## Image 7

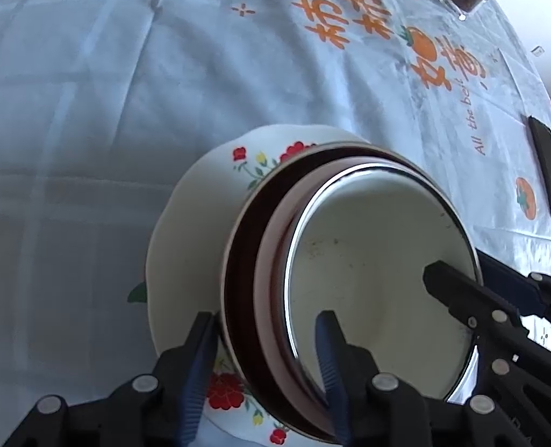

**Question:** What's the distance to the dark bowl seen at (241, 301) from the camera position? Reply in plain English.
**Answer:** The distance between the lens and the dark bowl seen at (241, 301) is 10.3 cm.

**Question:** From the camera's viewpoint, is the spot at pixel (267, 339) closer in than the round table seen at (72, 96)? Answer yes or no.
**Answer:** yes

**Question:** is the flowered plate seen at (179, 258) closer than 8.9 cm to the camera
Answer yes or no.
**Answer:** no

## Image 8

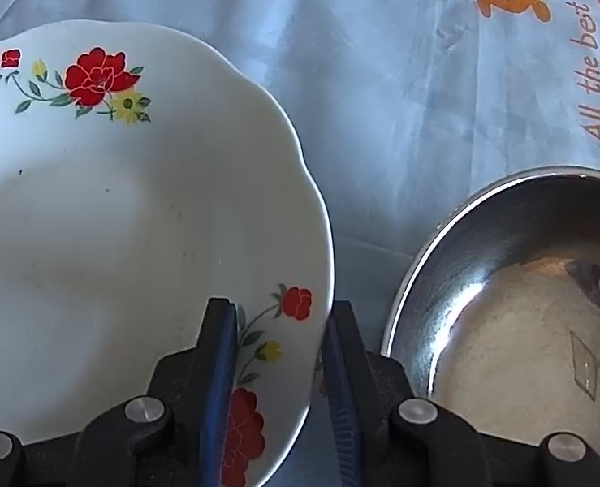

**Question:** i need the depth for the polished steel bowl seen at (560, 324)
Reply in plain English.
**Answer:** The depth of the polished steel bowl seen at (560, 324) is 15.7 cm.

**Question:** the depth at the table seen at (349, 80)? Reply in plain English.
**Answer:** The table seen at (349, 80) sits 22.0 cm from the camera.

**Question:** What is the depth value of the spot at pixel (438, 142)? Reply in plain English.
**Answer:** The distance between the lens and the spot at pixel (438, 142) is 21.1 cm.

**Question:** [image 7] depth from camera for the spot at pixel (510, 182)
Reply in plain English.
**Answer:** Measured from the camera, the spot at pixel (510, 182) is 30.7 cm away.

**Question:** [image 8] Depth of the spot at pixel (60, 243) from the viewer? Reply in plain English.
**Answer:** The range from the camera to the spot at pixel (60, 243) is 15.6 cm.

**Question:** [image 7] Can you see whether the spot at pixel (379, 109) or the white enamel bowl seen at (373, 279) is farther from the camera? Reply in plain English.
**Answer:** As for the spot at pixel (379, 109) and the white enamel bowl seen at (373, 279), the farther away is the spot at pixel (379, 109).

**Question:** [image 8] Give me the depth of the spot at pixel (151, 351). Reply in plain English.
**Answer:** The spot at pixel (151, 351) lies at roughly 14.6 cm from the camera.

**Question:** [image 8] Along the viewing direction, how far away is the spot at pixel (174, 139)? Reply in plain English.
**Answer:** The spot at pixel (174, 139) is at a depth of 15.5 cm.

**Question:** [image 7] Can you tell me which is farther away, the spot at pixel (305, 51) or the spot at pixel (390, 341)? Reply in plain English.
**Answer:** Out of the spot at pixel (305, 51) and the spot at pixel (390, 341), the one further from the camera is the spot at pixel (305, 51).

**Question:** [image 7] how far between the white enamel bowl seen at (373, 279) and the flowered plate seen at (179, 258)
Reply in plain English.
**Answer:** Taking depth into account, the white enamel bowl seen at (373, 279) and the flowered plate seen at (179, 258) are 9.9 cm apart.

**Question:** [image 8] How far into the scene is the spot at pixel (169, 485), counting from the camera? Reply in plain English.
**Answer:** The depth of the spot at pixel (169, 485) is 6.8 cm.

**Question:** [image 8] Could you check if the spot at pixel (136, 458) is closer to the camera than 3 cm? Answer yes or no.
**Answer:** no

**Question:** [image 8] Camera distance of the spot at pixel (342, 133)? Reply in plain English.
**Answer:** The image puts the spot at pixel (342, 133) at a depth of 21.0 cm.

